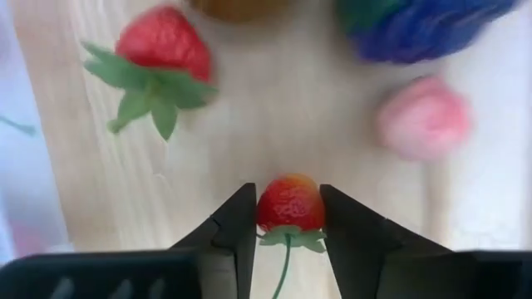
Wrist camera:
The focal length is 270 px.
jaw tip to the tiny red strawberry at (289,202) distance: 0.017m
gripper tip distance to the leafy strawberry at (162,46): 0.072m
